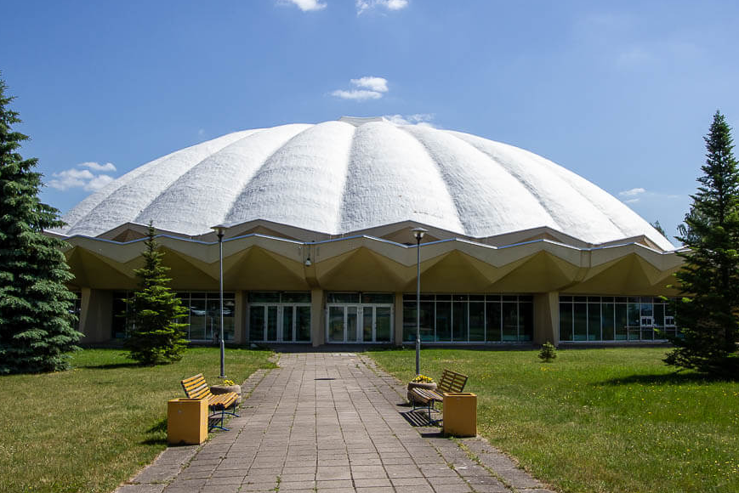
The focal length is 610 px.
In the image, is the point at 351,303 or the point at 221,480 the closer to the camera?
the point at 221,480

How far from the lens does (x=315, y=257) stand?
2690cm

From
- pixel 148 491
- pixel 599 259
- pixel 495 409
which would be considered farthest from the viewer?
pixel 599 259

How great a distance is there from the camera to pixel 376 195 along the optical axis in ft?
106

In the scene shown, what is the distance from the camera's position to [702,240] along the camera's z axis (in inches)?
652

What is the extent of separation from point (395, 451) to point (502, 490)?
205 centimetres

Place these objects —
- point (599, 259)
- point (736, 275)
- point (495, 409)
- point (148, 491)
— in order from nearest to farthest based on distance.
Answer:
point (148, 491) → point (495, 409) → point (736, 275) → point (599, 259)

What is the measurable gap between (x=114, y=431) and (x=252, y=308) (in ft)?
71.2

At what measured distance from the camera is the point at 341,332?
30.7 metres

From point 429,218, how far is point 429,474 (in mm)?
24076

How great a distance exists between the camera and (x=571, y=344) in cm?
3175

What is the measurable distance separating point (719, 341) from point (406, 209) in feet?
56.8

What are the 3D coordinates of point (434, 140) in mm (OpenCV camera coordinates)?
(4316, -6956, 40213)

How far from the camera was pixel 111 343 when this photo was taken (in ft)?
102

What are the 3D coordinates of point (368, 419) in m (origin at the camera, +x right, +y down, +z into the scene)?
(-0.01, 2.97, 10.51)

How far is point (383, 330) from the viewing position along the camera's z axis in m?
30.9

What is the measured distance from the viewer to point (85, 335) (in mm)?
31380

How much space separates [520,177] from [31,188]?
86.4 feet

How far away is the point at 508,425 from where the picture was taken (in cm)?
979

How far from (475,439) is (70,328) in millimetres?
15362

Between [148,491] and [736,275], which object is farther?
[736,275]

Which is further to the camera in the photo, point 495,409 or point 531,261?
point 531,261

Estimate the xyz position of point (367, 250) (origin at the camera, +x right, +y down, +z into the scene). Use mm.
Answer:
(-67, 172, 27073)
